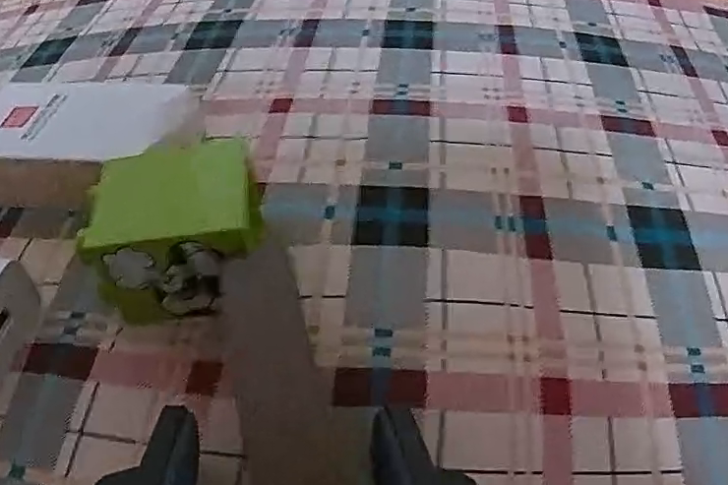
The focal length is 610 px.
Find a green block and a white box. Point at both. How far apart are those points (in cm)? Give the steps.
Green block: pixel (172, 209), depth ≈ 13.8 cm
White box: pixel (35, 147), depth ≈ 17.2 cm
Offset in the image plane ≈ 5.5 cm
Depth offset = 17.2 − 13.8 = 3.4 cm
Total distance = √(offset in the image plane² + depth offset²) = √(5.5² + 3.4²) = 6.5 cm
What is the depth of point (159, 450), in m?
0.098
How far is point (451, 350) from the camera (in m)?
0.138
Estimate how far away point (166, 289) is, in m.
0.145
